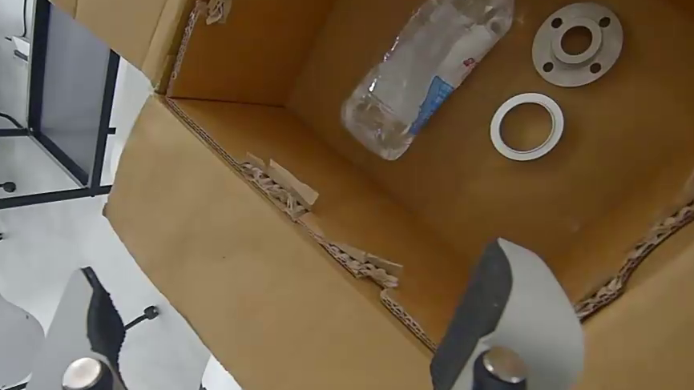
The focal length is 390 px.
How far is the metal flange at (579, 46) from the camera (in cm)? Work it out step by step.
True size: about 5.9 cm
Endpoints: (551, 13), (604, 75)
Size in pixels = sqrt((604 - 551)^2 + (75 - 13)^2) = 82 px
Distance from the camera = focal length * true size / size in pixels = 390 * 5.9 / 82 = 28.1 cm
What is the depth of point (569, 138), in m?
0.28
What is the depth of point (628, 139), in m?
0.26
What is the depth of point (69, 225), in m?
1.79
